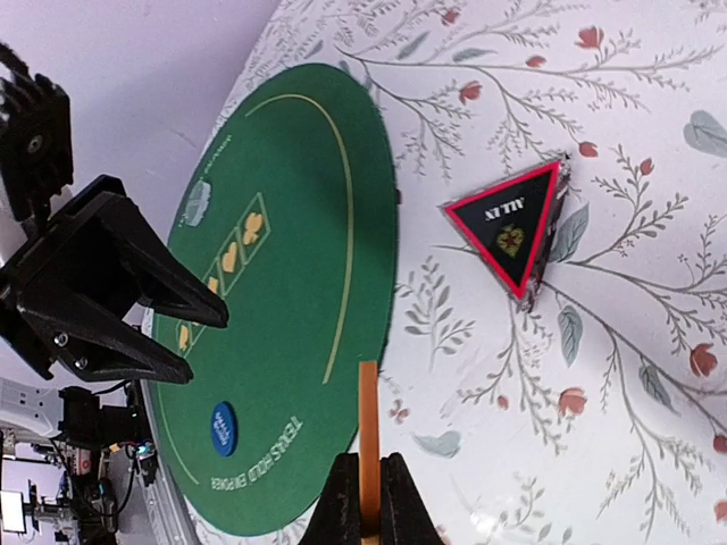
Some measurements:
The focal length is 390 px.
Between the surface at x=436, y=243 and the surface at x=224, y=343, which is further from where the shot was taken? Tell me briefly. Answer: The surface at x=224, y=343, I'd say.
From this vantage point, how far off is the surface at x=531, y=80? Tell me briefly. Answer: The surface at x=531, y=80 sits about 16.8 cm away.
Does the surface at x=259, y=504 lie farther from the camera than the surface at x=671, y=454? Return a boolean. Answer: True
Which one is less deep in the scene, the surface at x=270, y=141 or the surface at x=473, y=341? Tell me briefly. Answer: The surface at x=473, y=341, it seems.
